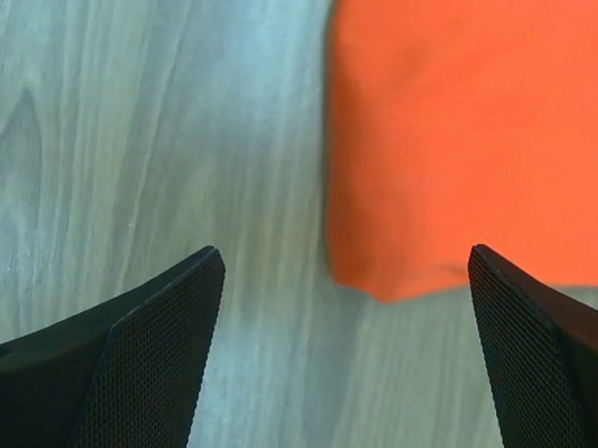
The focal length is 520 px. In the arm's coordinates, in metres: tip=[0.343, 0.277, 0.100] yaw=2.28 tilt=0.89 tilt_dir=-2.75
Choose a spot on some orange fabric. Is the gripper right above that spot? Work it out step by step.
Orange fabric: pixel (555, 41)
Spot straight below the gripper: (287, 230)
Gap right in the picture ≈ 0.132 m
Gap up in the picture ≈ 0.087 m
Picture right, in the arm's axes = (cos(yaw), sin(yaw)) = (cos(2.28), sin(2.28)) = (-0.651, 0.759)
Picture up, in the arm's axes = (-sin(yaw), cos(yaw)) = (-0.759, -0.651)
Move = gap right × picture right + gap up × picture up = 0.132 × (-0.651, 0.759) + 0.087 × (-0.759, -0.651) = (-0.152, 0.044) m
New position = tip + move = (0.343, 0.277) + (-0.152, 0.044) = (0.191, 0.321) m
Distance to move = √((-0.152)² + 0.044²) = 0.158 m
Lined up (within 0.02 m)? 0.158 ≥ 0.02, so no
